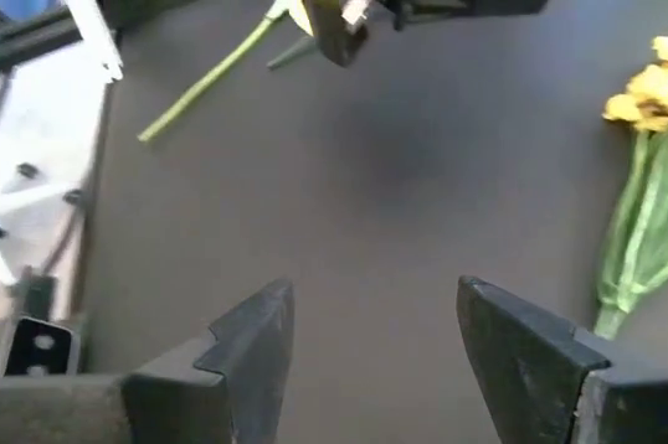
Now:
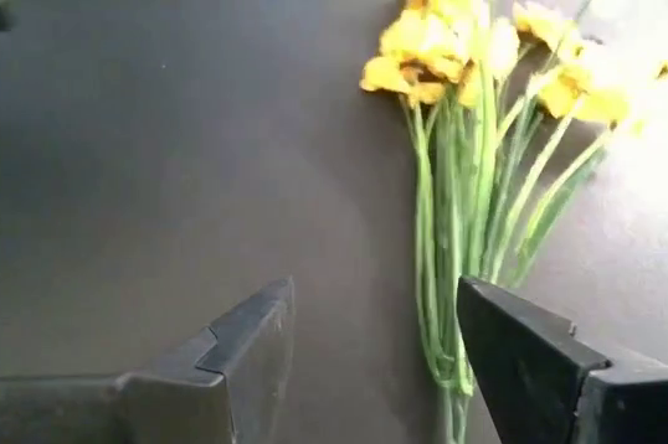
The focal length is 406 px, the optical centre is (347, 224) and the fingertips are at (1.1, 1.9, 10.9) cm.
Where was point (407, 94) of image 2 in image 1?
[637, 122]
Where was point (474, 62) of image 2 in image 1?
out of view
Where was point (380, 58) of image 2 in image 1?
[622, 96]
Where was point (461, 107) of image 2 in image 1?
out of view
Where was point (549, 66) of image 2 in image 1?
out of view
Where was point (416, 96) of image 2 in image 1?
[645, 123]
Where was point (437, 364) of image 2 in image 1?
[604, 287]
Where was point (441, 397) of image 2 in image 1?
[601, 308]
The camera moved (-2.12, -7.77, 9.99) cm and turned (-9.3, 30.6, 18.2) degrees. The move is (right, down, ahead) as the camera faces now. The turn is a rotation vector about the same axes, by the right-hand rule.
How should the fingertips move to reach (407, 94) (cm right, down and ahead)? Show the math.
Match in image 1: (637, 122)
Lens distortion: small
Without the rotation = (637, 122) rotated by (9.3, -30.6, -18.2) degrees = (345, 27)
Shift in y = 27 − 94 = -67 px
Pixels from centre = 27 − 224 = -197 px
Depth = (focal length × move down − pixels from centre × move ahead) ÷ shift = (406 × (-7.77) − (-197) × 9.99) ÷ (-67) = (-3154.62 − (-1968.03)) ÷ (-67) = -1186.59 ÷ (-67) = 17.7 cm
Right of the camera = (x − centre x) × depth ÷ focal length = (407 − 347) × 17.7 ÷ 406 = 2.6 cm
Down from the camera = (y − centre y) × depth ÷ focal length = (94 − 224) × 17.7 ÷ 406 = -5.7 cm
From the fingertips = (right, down, depth) − fingertips = (2.6, -5.7, 17.7) − (1.1, 1.9, 10.9) = (1.5, -7.6, 6.8) cm
If I closed now, would that point be between the fingertips? no
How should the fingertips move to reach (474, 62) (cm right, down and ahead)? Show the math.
Match in image 1: out of view, so can't triangulate
Depth by eye ≈ 16.3 cm
Right of the camera = (x − centre x) × depth ÷ focal length = (474 − 347) × 16.3 ÷ 406 = 5.1 cm
Down from the camera = (y − centre y) × depth ÷ focal length = (62 − 224) × 16.3 ÷ 406 = -6.5 cm
From the fingertips = (right, down, depth) − fingertips = (5.1, -6.5, 16.3) − (1.1, 1.9, 10.9) = (4.0, -8.4, 5.4) cm
If I closed now, would that point be between the fingertips? no
